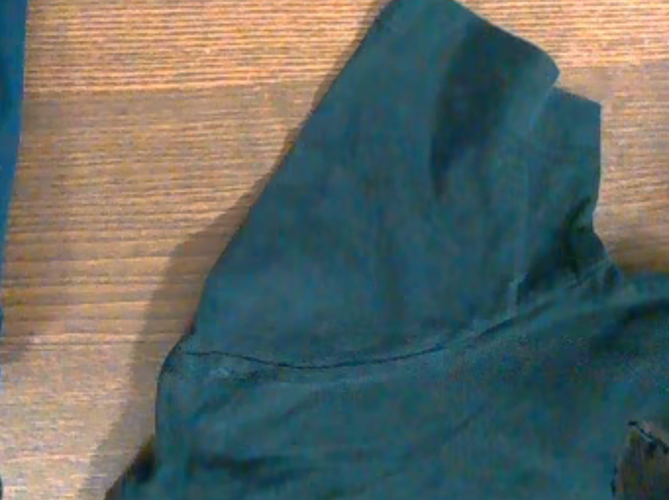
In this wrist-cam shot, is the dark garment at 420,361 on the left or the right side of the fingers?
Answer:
Right.
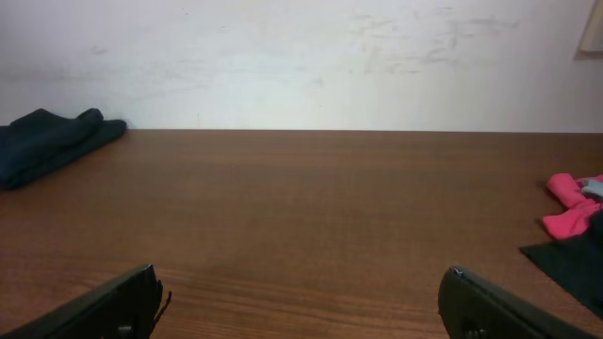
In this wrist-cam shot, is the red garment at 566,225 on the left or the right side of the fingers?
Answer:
Right.
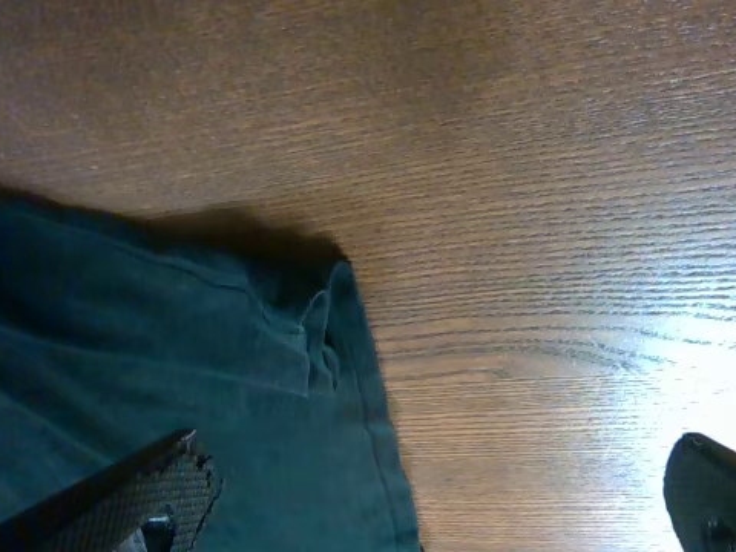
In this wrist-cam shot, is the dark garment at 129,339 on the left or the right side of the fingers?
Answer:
Left.
